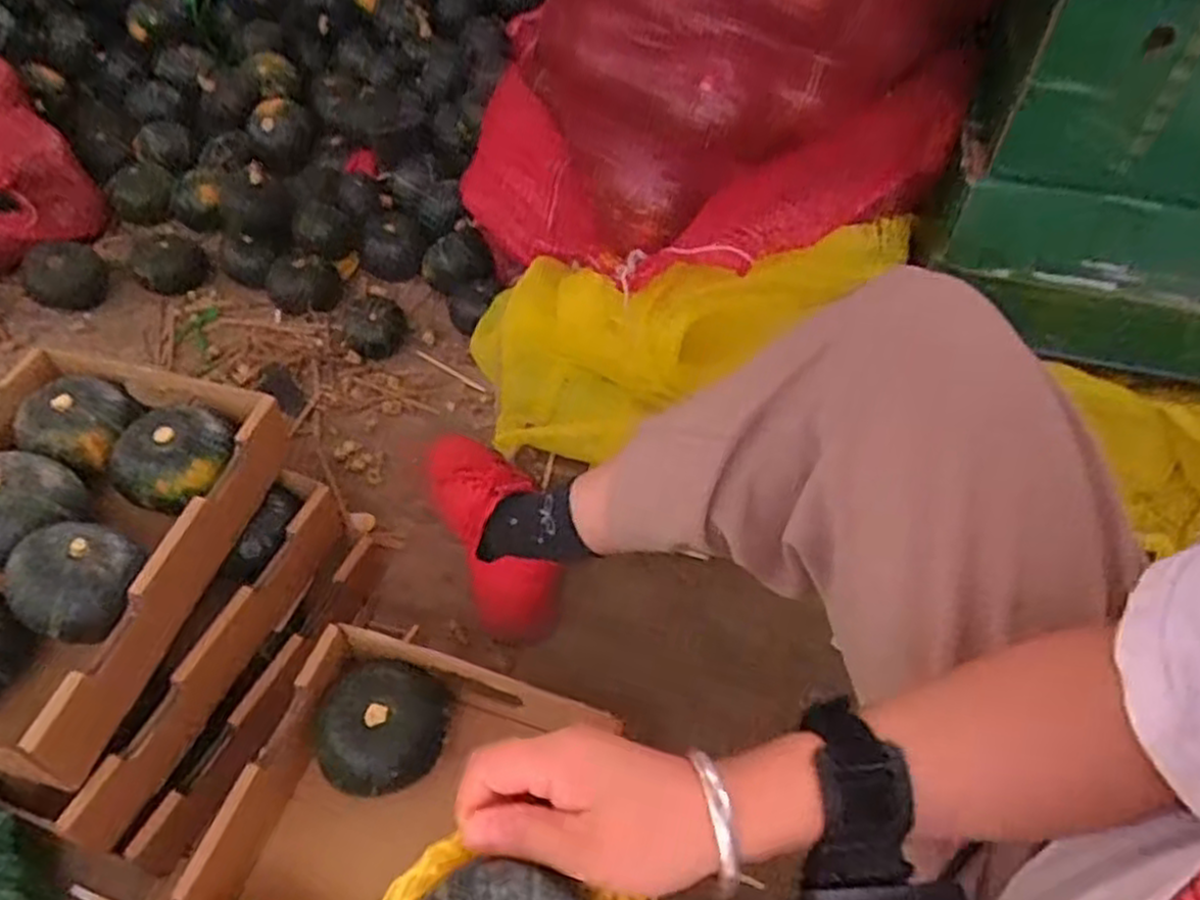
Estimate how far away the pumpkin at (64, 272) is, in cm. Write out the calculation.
Endpoints: (20, 276), (110, 276)
Real size ≈ 11.4 cm
Apparent size = 110 - 20 = 90 px
Focal length ≈ 790 px
Distance from the camera = focal length * real size / apparent size = 790 * 11.4 / 90 = 100.1 cm
